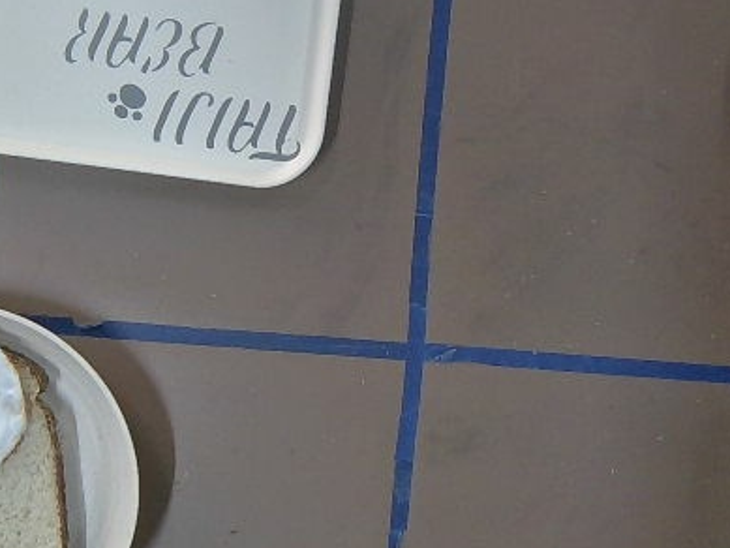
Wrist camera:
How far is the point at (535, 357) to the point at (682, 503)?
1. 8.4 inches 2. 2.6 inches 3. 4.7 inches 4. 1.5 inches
3.
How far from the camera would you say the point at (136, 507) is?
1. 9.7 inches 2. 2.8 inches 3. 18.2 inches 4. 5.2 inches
3.
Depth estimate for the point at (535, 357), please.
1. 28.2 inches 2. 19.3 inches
2.
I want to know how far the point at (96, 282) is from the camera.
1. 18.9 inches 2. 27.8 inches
1.
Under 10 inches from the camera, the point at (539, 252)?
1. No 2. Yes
1.
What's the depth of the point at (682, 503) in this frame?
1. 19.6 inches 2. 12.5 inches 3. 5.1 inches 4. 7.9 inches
1.
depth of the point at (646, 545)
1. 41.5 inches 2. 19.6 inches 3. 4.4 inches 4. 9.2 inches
2.
